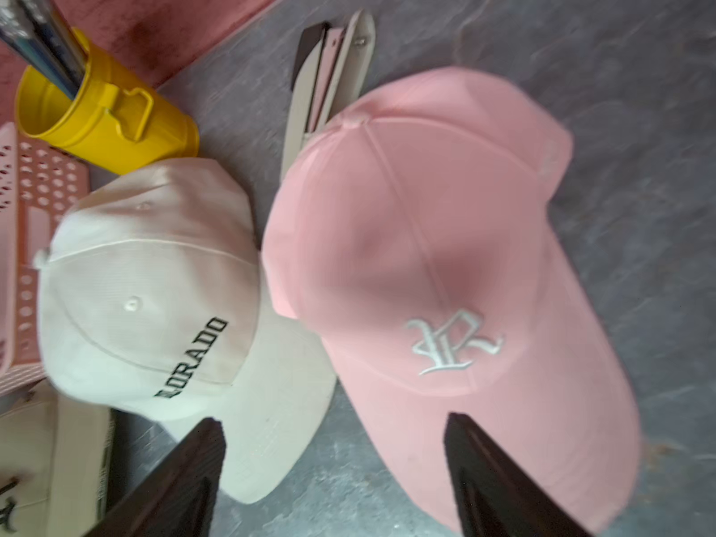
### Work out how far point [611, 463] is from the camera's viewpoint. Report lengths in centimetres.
Roughly 19.1 centimetres.

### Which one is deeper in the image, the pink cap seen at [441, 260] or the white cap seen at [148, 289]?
The white cap is deeper.

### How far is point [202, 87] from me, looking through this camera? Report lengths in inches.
Its depth is about 13.2 inches.

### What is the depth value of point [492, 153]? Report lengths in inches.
I'd say 6.0 inches.

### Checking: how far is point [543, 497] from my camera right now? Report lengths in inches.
Around 2.8 inches.

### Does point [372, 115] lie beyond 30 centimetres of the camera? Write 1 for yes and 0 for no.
0

